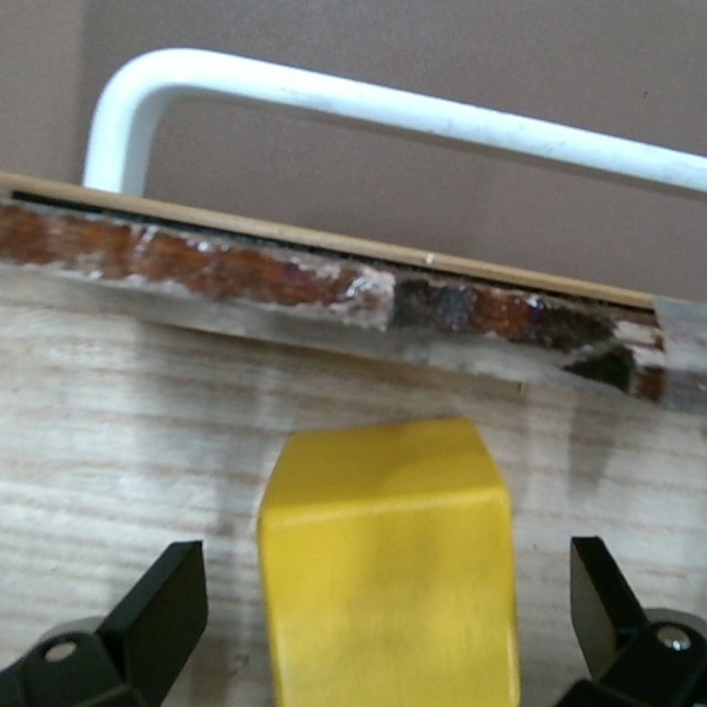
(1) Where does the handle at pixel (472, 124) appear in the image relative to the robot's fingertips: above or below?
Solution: In the image, the handle at pixel (472, 124) is above the robot's fingertips.
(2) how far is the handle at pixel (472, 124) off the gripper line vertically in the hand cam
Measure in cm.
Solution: I'd say 10.3 cm up.
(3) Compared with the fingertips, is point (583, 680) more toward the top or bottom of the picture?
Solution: Point (583, 680) is closer to the bottom edge than the fingertips.
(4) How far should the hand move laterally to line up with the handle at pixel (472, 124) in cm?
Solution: Should be 1.9 cm right.
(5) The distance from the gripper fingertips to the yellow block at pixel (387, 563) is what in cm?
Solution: About 4.9 cm from the yellow block at pixel (387, 563).
